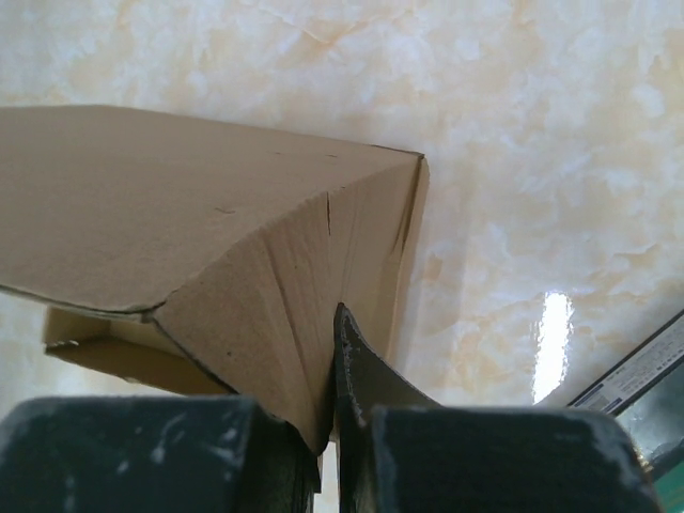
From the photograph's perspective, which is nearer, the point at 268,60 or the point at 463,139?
the point at 463,139

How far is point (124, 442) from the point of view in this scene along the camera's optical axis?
31mm

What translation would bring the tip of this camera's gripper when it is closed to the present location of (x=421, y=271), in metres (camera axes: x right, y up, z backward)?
(0.064, 0.011, -0.168)

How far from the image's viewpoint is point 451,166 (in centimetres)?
31.5

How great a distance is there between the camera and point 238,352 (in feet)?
0.267

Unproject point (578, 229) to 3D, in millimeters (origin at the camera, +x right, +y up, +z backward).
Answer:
(167, 22, -293)

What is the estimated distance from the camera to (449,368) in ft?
1.018

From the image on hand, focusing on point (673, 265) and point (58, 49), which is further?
point (58, 49)

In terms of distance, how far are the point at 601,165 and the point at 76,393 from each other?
481mm

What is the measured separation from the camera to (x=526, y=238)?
11.84 inches

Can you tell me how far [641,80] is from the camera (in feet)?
0.939

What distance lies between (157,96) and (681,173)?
16.44 inches

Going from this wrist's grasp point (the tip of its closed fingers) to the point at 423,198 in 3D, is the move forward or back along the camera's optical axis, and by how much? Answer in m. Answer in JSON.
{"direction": "forward", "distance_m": 0.167}

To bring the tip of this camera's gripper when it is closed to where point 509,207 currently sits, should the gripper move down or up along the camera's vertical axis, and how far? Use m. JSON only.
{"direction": "up", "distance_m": 0.058}

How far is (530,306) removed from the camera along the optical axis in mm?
299

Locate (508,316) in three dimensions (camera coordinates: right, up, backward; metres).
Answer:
(0.120, -0.041, -0.302)

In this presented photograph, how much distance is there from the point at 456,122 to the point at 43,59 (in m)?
0.404

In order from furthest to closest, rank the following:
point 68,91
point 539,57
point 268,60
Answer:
point 68,91, point 268,60, point 539,57

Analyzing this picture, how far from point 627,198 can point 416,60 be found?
18.3cm

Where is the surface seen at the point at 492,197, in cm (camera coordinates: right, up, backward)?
(11.0, 4.6, -30.7)

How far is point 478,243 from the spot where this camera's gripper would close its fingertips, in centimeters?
19.3

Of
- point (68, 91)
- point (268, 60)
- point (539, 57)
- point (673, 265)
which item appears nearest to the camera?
point (673, 265)

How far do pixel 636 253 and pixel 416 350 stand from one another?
0.544 feet

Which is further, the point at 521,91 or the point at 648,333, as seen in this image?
the point at 521,91

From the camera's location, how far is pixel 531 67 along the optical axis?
303 millimetres

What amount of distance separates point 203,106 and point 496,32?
246 millimetres

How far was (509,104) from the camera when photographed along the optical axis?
1.005ft
